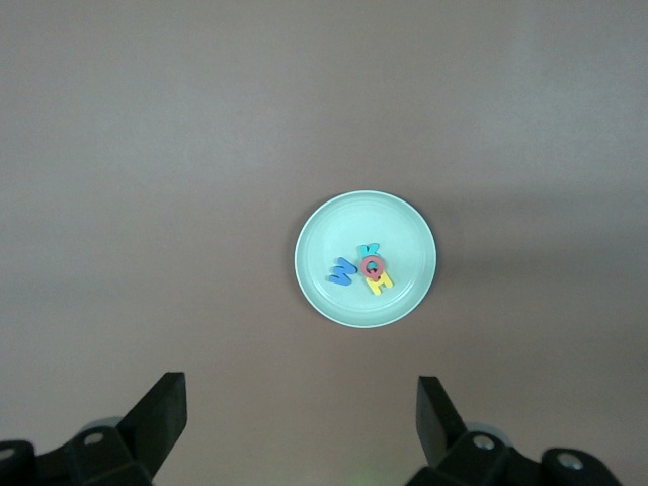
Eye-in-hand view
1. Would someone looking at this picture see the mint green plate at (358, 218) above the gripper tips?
yes
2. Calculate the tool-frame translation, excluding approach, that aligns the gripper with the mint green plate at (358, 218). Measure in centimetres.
right by 5.5 centimetres and up by 6.8 centimetres
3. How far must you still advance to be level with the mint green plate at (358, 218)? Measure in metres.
0.410 metres
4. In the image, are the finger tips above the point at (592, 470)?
yes
